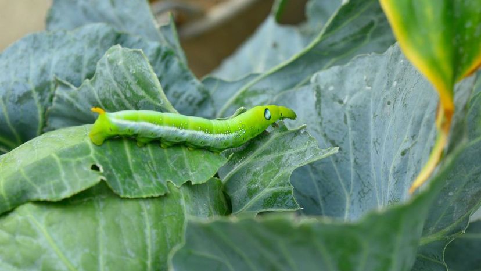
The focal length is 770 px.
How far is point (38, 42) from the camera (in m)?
0.353
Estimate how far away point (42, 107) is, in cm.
35.2
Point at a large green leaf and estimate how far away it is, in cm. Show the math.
Location: (365, 133)
Opposite edges: (326, 213), (399, 51)
Apparent size = √((399 − 326)² + (213 − 51)²) = 178 px
Real size ≈ 7.5 cm
Distance = focal length × real size / apparent size = 770 × 7.5 / 178 = 32.4 cm
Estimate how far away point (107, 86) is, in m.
0.326
